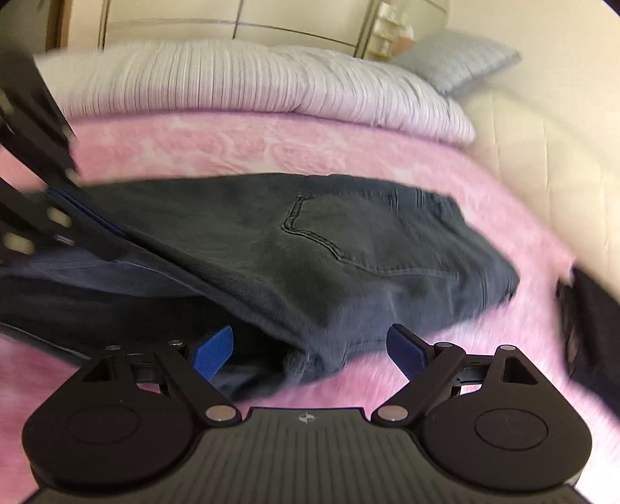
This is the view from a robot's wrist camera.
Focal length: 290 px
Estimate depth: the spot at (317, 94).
61.6 centimetres
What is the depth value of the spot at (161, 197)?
29.0 centimetres
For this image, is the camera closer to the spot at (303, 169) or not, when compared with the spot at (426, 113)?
Yep
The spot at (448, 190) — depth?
56.6 centimetres
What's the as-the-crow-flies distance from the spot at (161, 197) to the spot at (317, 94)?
50.8 centimetres
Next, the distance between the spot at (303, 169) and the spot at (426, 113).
53.9 centimetres
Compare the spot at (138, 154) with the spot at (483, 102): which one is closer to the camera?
The spot at (138, 154)
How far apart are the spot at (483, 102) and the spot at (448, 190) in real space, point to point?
54.4 centimetres
